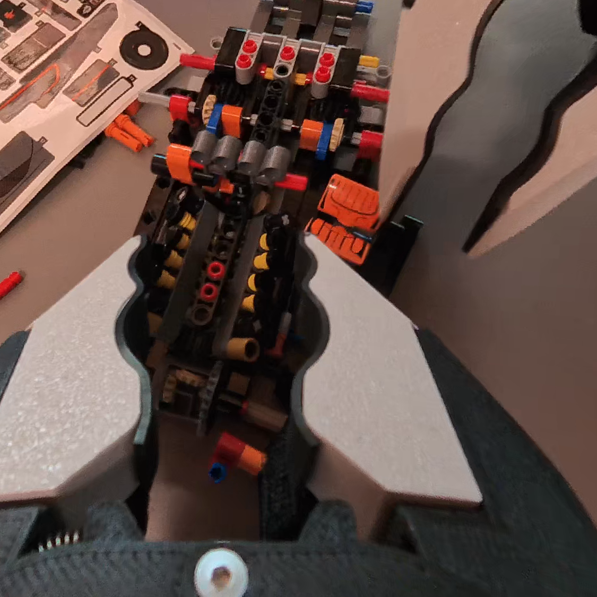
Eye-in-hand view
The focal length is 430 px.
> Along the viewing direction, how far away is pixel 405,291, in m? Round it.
0.19 meters
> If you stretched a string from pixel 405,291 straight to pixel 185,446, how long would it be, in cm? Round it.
11 centimeters
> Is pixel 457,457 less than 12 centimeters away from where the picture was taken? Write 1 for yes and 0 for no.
1
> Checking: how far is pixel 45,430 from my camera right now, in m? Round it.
0.07 meters
